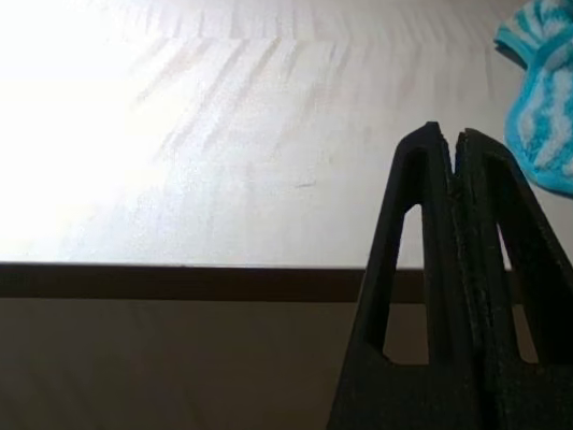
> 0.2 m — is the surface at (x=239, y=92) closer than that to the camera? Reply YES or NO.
NO
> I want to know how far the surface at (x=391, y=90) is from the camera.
I'd estimate 408 mm.
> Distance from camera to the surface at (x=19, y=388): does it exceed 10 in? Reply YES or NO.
YES
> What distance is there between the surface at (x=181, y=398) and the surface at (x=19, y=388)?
That's roughly 74 mm.
